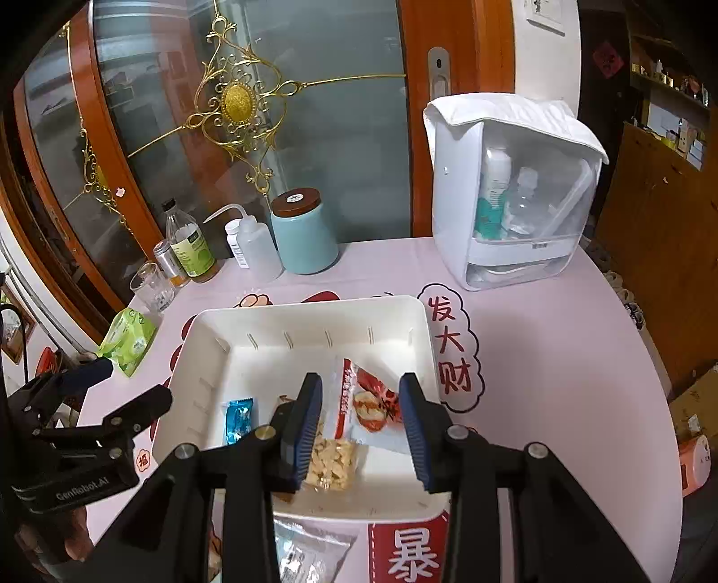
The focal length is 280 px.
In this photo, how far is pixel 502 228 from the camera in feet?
1.112

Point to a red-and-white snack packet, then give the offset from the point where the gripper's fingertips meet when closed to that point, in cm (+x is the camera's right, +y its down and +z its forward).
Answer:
(368,403), offset (0.8, 5.7, 13.0)

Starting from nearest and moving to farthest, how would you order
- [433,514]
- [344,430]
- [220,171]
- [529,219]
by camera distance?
[433,514] < [344,430] < [529,219] < [220,171]

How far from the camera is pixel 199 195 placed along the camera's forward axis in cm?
47.7

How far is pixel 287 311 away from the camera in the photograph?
1.105ft

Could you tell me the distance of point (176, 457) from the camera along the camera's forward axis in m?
0.060

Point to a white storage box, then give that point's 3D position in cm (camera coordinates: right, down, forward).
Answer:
(511, 188), at (20.8, -16.5, 30.8)

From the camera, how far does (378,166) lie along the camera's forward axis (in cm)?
46.1

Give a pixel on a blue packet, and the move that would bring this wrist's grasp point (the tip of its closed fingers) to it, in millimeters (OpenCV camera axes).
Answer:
(238, 419), offset (-156, 105, 175)

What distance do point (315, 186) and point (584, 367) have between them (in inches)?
22.21

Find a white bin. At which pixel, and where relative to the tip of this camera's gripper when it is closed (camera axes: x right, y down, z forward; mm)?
[313,313], offset (-58, -31, 208)

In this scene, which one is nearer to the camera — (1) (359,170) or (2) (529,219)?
(2) (529,219)

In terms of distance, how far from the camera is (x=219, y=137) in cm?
38.6

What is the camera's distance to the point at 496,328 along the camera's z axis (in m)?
0.370

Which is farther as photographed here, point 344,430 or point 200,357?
point 200,357

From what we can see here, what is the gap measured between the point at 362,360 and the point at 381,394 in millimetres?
89

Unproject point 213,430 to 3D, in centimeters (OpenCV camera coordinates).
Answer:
(-20.1, 16.7, 31.0)

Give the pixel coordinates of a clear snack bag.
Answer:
[304, 555]

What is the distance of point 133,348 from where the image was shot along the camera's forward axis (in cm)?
39.2

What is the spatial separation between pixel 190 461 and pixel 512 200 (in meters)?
0.417

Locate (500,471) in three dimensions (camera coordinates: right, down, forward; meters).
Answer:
(0.042, 0.048, 0.063)

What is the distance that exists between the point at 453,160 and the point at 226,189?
1.423ft
